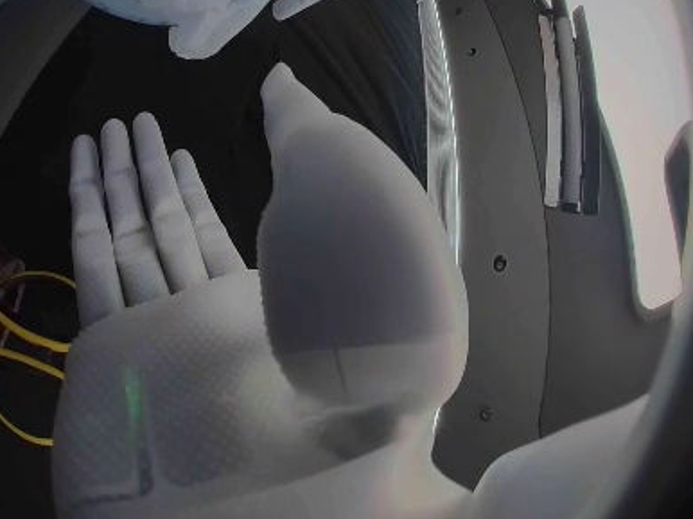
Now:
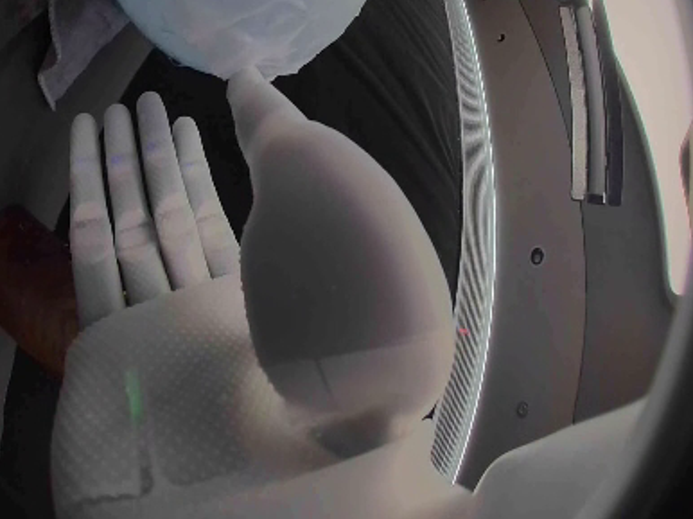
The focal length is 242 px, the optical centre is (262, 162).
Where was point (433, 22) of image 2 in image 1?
[406, 29]
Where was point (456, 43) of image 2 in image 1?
[427, 52]
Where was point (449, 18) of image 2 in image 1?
[422, 28]
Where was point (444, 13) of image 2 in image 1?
[417, 22]
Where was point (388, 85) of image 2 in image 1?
[357, 83]
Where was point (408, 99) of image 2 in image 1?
[376, 99]
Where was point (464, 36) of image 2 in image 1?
[435, 47]
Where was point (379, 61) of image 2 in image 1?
[349, 59]
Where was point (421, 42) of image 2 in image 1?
[392, 46]
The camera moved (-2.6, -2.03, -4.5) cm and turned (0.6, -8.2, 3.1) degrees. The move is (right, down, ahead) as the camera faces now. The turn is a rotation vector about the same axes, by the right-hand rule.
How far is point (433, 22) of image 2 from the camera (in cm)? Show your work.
In image 1: (406, 29)
Lens distortion: too large to triangulate
Depth ~ 147.6 cm
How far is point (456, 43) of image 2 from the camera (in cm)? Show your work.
In image 1: (427, 52)
Lens distortion: too large to triangulate
Depth ~ 150.8 cm
